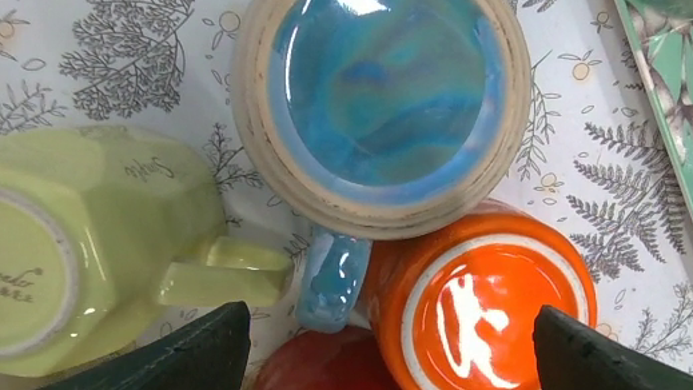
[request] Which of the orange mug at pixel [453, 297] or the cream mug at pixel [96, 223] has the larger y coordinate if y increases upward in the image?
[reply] the cream mug
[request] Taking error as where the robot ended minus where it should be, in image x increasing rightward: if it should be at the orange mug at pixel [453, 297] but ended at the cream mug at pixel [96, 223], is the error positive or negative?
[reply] negative
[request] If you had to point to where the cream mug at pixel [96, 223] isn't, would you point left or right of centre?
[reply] right
